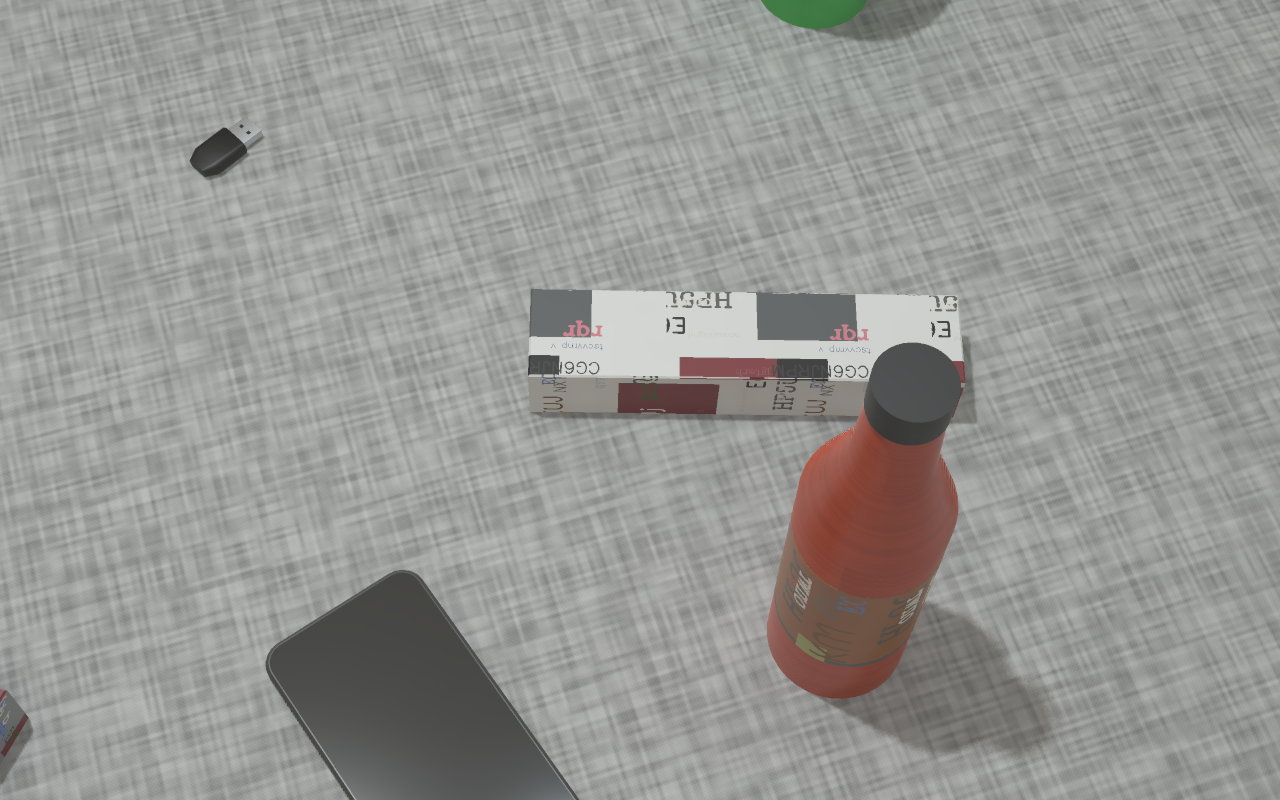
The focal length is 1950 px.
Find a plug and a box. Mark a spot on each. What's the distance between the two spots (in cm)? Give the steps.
Plug: at (225, 147), depth ≈ 94.7 cm
Box: at (723, 349), depth ≈ 87.1 cm
Difference across the image ≈ 25.8 cm
Depth difference = 94.7 - 87.1 = 7.6 cm
Distance = √(difference across the image² + depth difference²) = √(25.8² + 7.6²) = 26.9 cm
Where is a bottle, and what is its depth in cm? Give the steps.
Position in the image: (868, 531)
Opposite edges: (797, 490), (945, 549)
Size in pixels = √((945 - 797)² + (549 - 490)²) = 159 px
Physical size ≈ 5.8 cm
Depth = focal length · physical size / size in pixels = 1950 · 5.8 / 159 = 71.1 cm
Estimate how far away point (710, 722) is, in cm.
82.7
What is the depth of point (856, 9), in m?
0.997
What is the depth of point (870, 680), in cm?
82.0
